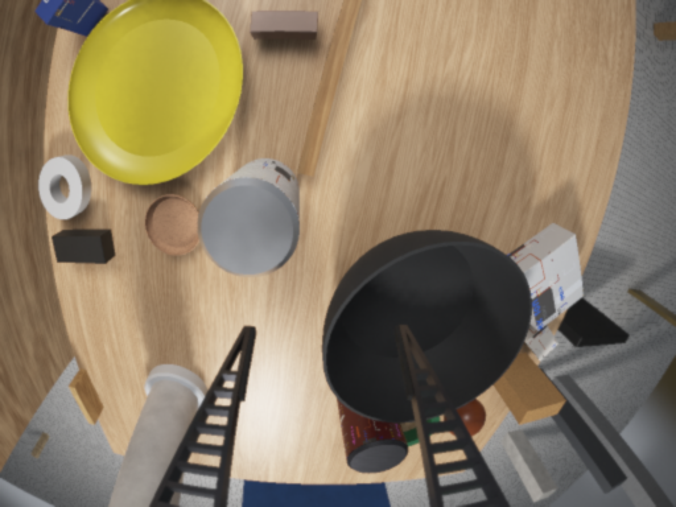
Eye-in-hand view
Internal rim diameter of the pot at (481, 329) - 8.3 in
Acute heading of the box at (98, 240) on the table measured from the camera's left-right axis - 4 deg
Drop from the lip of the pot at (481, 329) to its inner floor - 3.4 in
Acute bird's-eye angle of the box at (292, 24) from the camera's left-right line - 3 deg
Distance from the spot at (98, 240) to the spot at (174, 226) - 3.5 in
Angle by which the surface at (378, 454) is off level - 0 deg
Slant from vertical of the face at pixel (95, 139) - 63 deg
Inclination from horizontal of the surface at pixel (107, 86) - 0 deg
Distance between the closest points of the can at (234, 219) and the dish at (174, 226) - 1.4 in
